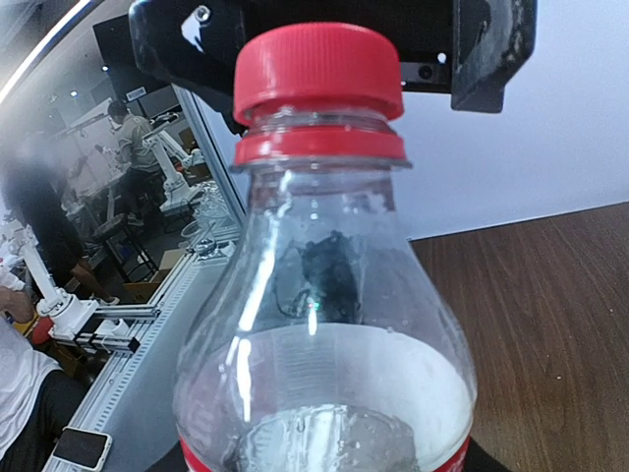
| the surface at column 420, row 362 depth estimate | 6 centimetres |
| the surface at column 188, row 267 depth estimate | 89 centimetres |
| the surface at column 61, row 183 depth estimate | 260 centimetres |
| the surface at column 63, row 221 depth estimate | 224 centimetres |
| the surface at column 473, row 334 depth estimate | 44 centimetres |
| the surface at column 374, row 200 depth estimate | 6 centimetres |
